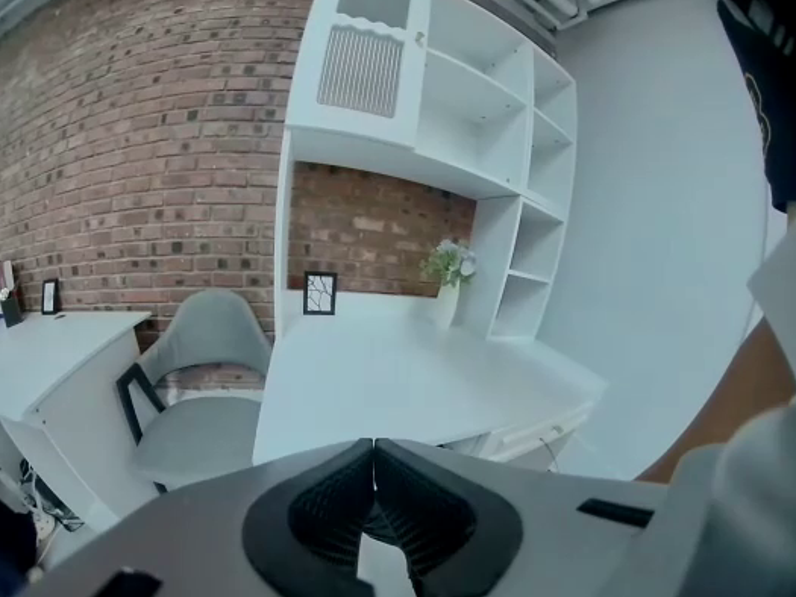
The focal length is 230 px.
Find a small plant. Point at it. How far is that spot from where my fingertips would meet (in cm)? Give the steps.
Where the fingertips would meet: at (385, 436), depth ≈ 11.0 cm
Small plant: at (449, 265), depth ≈ 67.5 cm
Forward = object depth − fingertip depth = 67.5 − 11.0 = 56.5 cm
Right of the fingertips ≈ 23.8 cm
Down from the fingertips ≈ -25.7 cm
Distance = √(forward² + right² + down²) = √(56.5² + 23.8² + (-25.7)²) = 66.5 cm
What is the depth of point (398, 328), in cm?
75.9
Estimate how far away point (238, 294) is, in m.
0.764
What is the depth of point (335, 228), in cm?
77.1
